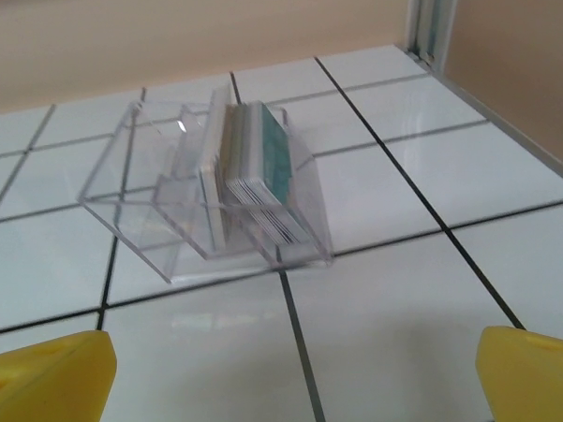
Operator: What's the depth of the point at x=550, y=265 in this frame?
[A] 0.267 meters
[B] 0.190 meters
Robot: B
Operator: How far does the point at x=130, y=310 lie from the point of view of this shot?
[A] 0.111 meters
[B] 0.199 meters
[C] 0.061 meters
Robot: B
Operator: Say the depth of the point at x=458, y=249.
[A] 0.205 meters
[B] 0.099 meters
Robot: A
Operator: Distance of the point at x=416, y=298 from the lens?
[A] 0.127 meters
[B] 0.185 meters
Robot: B
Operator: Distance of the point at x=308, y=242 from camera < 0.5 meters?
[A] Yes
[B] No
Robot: A
